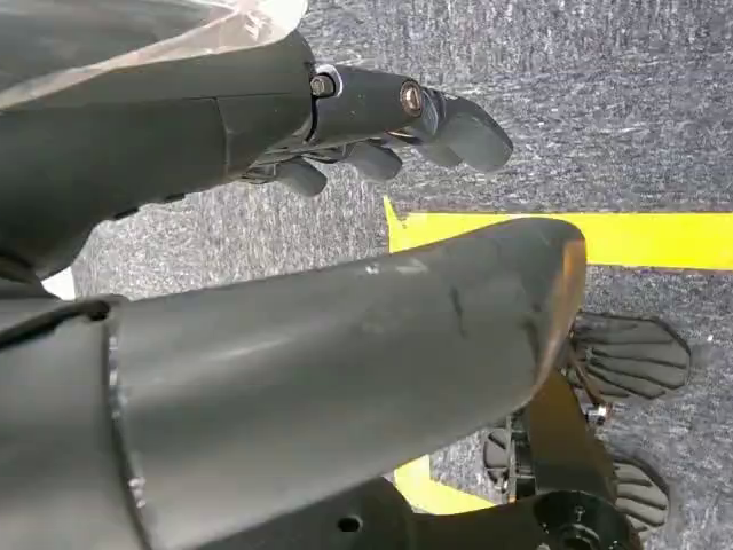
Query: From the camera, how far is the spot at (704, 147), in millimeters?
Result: 531
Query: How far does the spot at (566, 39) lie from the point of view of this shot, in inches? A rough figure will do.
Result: 24
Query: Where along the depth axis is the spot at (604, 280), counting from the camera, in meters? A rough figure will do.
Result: 0.61
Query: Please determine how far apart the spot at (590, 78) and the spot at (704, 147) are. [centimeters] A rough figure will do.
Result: 15
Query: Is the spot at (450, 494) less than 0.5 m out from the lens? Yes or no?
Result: no
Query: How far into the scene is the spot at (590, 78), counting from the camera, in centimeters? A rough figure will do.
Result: 59
